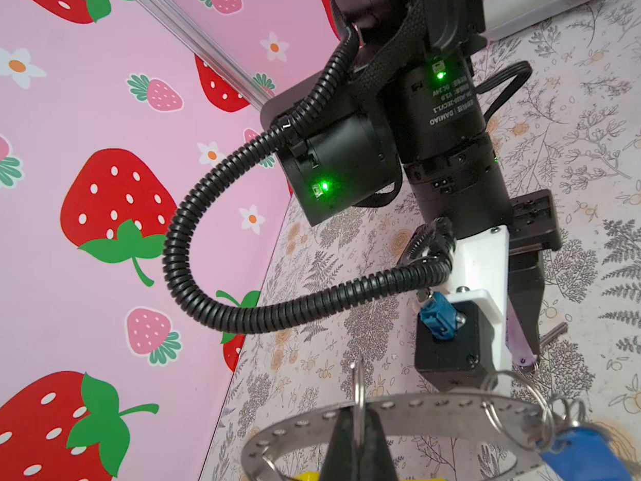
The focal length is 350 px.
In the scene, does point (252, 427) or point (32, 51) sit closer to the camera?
point (252, 427)

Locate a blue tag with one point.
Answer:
(583, 462)

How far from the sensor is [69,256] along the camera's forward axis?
1.828ft

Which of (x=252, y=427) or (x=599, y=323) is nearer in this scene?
(x=599, y=323)

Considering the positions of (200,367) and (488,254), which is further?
(200,367)

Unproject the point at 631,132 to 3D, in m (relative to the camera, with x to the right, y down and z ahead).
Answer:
(0.295, -0.095, 0.291)

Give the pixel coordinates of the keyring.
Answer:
(414, 410)

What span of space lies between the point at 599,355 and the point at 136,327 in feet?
1.991

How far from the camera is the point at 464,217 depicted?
0.661 feet

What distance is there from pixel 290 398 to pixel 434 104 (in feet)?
1.353

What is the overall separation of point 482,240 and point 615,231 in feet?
0.548

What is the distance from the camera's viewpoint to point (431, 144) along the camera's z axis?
0.190 meters

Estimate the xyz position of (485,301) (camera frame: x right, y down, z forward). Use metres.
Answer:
(0.080, 0.027, 0.159)

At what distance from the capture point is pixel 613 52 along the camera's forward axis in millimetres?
344

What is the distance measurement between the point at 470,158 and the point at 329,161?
8.4cm

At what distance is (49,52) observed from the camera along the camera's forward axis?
0.610m

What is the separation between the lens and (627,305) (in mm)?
237

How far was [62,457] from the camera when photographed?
1.621 ft

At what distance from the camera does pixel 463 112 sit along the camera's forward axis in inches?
7.14
